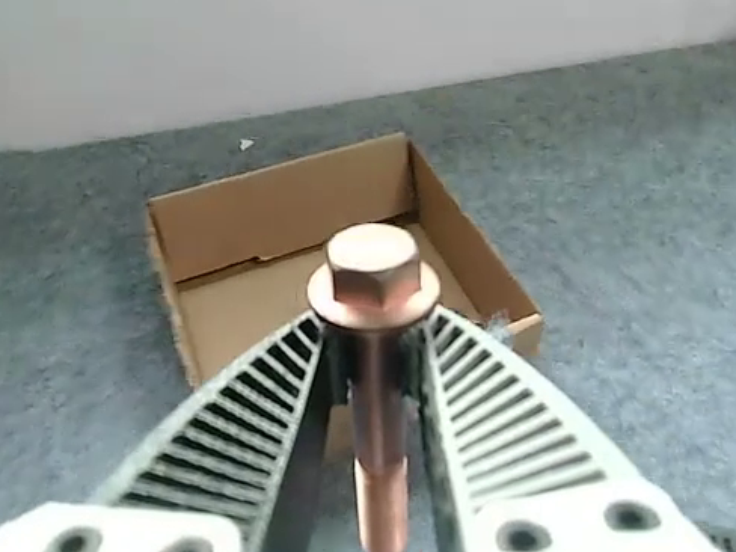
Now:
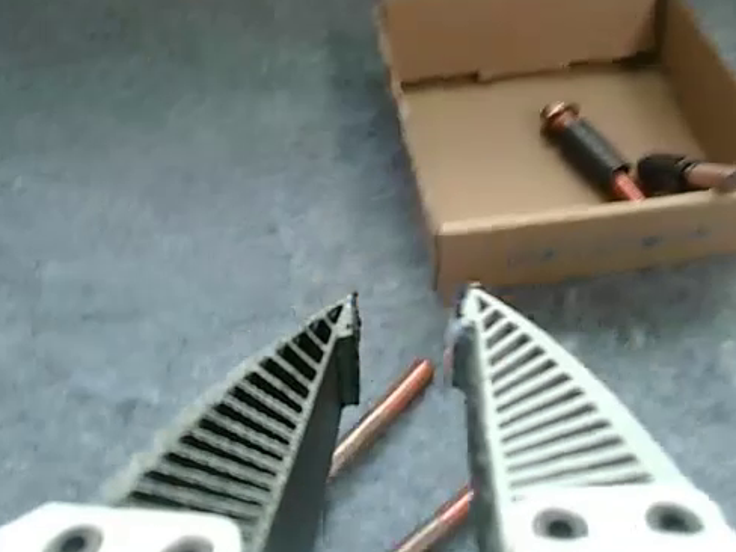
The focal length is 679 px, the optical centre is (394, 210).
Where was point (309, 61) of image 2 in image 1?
[90, 269]
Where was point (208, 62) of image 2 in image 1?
out of view
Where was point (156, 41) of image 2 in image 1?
out of view
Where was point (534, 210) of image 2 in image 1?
hidden
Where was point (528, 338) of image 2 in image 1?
on the gripper
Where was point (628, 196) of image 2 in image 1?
hidden
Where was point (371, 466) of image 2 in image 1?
out of view
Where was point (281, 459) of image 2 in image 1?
on the gripper
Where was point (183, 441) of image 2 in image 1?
on the gripper
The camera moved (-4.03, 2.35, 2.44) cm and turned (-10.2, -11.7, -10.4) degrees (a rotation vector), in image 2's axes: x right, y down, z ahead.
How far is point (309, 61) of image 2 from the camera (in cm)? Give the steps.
In image 1: (90, 269)
Lens distortion: small
Corrected for the turn = (90, 269) rotated by (10.2, 11.7, 10.4) degrees = (248, 108)
Parallax in x = 248 - 309 = -61 px
Pixels from centre = 248 - 394 = -146 px
Depth = (focal length * move right - pixels from centre * move ahead) / parallax = (679 * (-4.03) - (-146) * 2.44) / (-61) = (-2736.37 - (-356.24)) / (-61) = -2380.13 / (-61) = 39.0 cm
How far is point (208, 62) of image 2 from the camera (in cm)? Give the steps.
In image 1: out of view, so can't triangulate
Depth ≈ 39.3 cm
